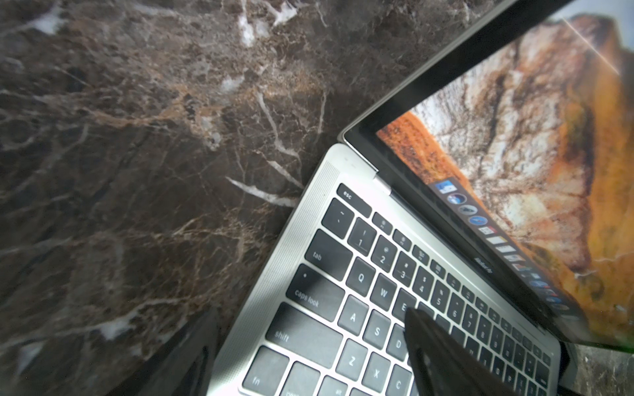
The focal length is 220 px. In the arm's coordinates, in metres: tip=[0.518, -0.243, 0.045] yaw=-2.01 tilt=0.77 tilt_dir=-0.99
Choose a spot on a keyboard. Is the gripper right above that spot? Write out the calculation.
Keyboard: at (364, 274)
Spot straight below the gripper: (297, 306)
Gap right in the picture ≈ 0.041 m
Gap up in the picture ≈ 0.011 m
Picture right, in the arm's axes = (cos(yaw), sin(yaw)) = (cos(-2.01), sin(-2.01)) = (-0.425, -0.905)
Picture up, in the arm's axes = (-sin(yaw), cos(yaw)) = (0.905, -0.425)
Move = gap right × picture right + gap up × picture up = 0.041 × (-0.425, -0.905) + 0.011 × (0.905, -0.425) = (-0.007, -0.042) m
Goal = tip + move = (0.518, -0.243) + (-0.007, -0.042) = (0.511, -0.285) m
Length of the move = √((-0.007)² + (-0.042)²) = 0.043 m
Lined up (within 0.02 m)? 0.043 ≥ 0.02, so no
